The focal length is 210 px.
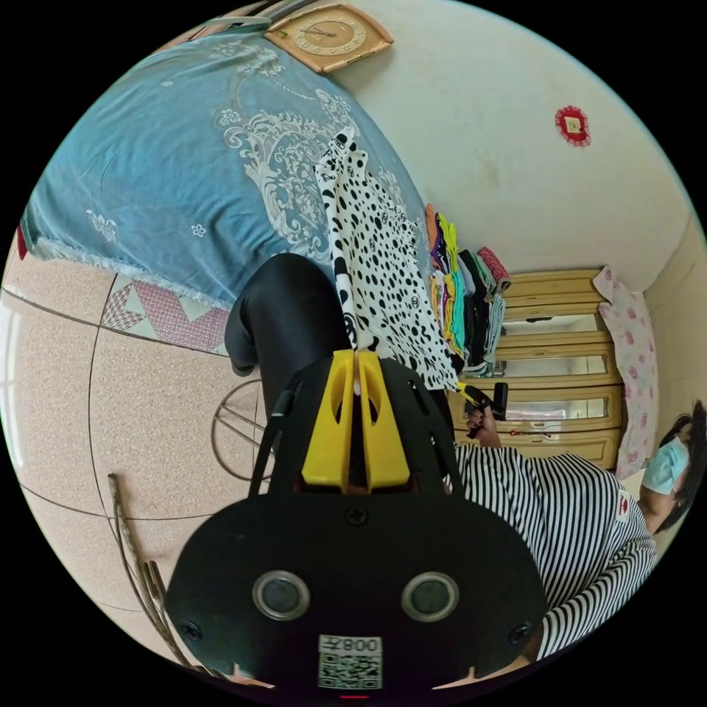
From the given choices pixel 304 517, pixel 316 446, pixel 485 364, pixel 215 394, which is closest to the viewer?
pixel 304 517

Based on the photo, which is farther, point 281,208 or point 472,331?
point 472,331

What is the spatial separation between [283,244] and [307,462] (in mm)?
337

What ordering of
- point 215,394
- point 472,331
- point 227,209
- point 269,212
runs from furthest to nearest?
1. point 472,331
2. point 215,394
3. point 269,212
4. point 227,209

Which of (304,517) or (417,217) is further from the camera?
(417,217)

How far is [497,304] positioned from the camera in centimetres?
120.3

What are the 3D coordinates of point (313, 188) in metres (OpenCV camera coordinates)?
(-0.090, -0.348, 0.330)

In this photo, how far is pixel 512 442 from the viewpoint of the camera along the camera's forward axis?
1.452 metres

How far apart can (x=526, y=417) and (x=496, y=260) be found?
1399mm

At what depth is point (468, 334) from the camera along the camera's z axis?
4.166 feet

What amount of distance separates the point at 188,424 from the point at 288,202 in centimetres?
75.5

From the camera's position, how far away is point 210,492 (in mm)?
592

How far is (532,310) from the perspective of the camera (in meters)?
1.507

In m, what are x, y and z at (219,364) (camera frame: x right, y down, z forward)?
(-0.524, 0.021, 0.685)

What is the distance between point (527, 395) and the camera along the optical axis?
58.19 inches

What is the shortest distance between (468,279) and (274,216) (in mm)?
1556

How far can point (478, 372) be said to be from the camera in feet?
5.859

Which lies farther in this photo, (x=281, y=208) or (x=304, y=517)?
(x=281, y=208)

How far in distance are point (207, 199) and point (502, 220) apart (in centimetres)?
179.6

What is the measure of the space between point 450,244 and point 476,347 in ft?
2.278

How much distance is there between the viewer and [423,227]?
1.013 metres

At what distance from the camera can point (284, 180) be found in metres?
0.269

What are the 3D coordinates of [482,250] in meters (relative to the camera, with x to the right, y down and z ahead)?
(1.063, -0.918, 1.415)
